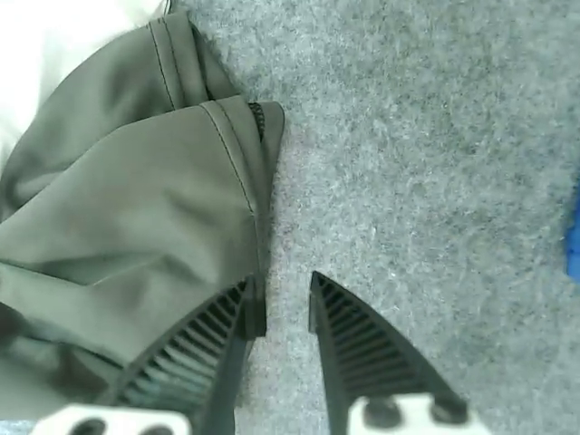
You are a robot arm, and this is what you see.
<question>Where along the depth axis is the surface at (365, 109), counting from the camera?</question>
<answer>219 mm</answer>
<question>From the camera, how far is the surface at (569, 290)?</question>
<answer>240 mm</answer>
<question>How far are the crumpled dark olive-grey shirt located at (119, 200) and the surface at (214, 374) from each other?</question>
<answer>119 mm</answer>
